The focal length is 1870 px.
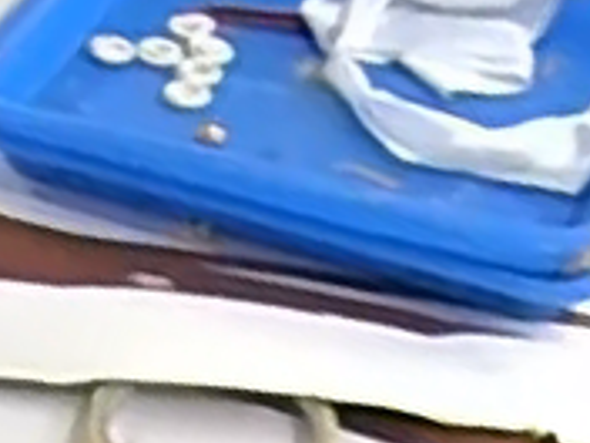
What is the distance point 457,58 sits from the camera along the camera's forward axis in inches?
33.04

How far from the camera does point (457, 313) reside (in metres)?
0.732

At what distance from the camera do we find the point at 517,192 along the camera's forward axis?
760 millimetres

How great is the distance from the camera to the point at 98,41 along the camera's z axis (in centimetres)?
82.8

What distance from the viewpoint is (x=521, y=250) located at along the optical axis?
73.9 cm

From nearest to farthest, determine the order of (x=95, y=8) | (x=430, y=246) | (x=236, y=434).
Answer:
(x=236, y=434)
(x=430, y=246)
(x=95, y=8)

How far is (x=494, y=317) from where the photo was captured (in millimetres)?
733

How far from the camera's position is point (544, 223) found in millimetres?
748

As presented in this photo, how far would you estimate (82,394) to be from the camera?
2.209 feet

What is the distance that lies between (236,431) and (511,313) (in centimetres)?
12.6

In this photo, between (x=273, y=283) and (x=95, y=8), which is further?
(x=95, y=8)

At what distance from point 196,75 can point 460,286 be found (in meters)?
0.165

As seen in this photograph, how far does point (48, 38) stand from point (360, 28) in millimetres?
139

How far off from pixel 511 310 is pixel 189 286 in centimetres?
12.4

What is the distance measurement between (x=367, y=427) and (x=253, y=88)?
0.661 ft

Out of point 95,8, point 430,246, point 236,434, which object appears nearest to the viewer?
point 236,434

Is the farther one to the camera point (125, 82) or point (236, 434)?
point (125, 82)

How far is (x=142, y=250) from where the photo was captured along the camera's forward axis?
74.5 cm

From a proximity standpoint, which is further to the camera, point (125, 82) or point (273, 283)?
point (125, 82)

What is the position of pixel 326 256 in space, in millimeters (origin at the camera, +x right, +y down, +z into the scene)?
(12, 14, 742)

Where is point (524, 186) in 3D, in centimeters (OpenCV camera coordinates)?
(9.1, -1.4, 76.3)

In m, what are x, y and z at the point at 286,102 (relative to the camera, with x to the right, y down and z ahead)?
(-0.004, -0.051, 0.812)

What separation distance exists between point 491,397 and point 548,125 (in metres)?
0.141
